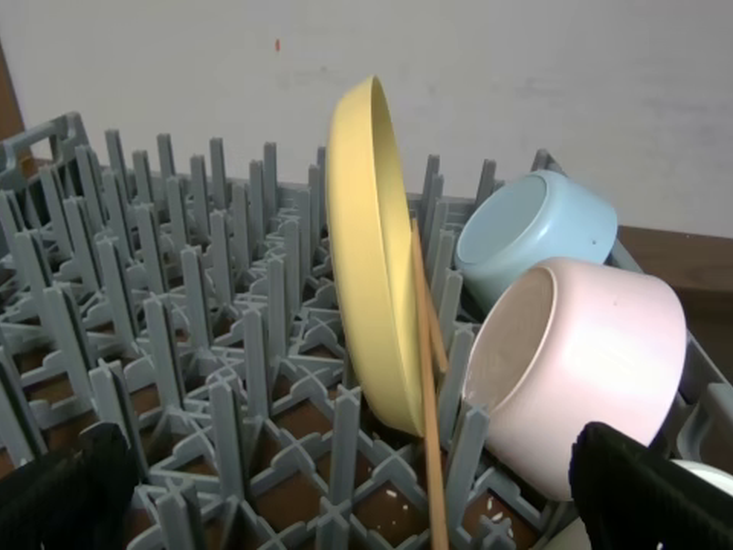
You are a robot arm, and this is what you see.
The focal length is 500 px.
end-effector offset to the plate at pixel (365, 243): 0.3 inches right; 0.1 inches up; 3.8 inches forward
the chopsticks at pixel (431, 399) distance from viewpoint: 9.6 inches
the chopsticks at pixel (431, 399) sideways distance from gripper: 1.7 inches right
